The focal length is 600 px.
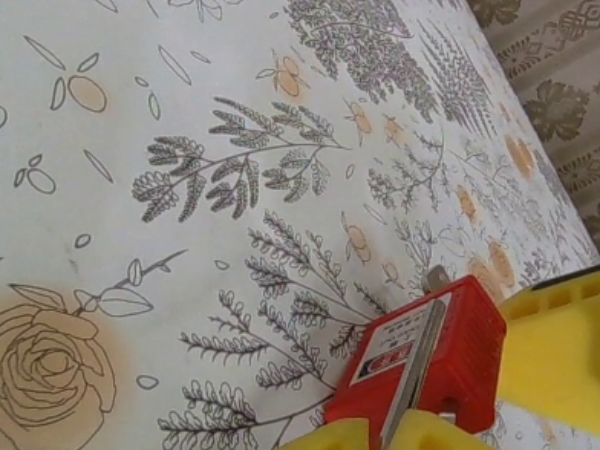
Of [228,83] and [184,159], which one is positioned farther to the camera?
[228,83]

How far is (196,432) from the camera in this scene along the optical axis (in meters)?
0.120

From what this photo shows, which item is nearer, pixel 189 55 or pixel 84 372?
pixel 84 372

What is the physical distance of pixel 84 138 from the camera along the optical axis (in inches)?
5.20

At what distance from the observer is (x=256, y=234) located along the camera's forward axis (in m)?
0.163

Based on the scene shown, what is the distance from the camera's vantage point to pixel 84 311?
0.114m

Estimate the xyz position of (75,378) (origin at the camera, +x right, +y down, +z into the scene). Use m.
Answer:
(-0.038, 0.026, 0.107)

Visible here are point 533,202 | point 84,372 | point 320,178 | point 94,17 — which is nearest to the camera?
point 84,372

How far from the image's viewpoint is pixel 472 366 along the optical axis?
0.448 ft

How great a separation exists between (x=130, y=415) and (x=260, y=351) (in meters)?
0.039

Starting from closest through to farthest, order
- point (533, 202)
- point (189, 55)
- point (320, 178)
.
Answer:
point (189, 55), point (320, 178), point (533, 202)

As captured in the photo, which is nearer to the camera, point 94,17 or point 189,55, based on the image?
point 94,17

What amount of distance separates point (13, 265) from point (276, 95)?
0.116 metres

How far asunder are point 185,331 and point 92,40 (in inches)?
2.88

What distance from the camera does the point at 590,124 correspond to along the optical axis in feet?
1.950

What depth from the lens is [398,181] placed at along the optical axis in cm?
25.3

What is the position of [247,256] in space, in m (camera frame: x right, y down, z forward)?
(-0.013, 0.008, 0.156)

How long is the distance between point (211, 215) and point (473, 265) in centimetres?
16.6

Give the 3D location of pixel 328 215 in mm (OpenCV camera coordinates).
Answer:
(10, -3, 196)

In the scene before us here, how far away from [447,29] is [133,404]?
420mm

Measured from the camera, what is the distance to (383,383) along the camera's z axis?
0.461ft

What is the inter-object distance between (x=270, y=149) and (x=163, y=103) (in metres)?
0.040

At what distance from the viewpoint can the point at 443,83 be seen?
1.242 ft
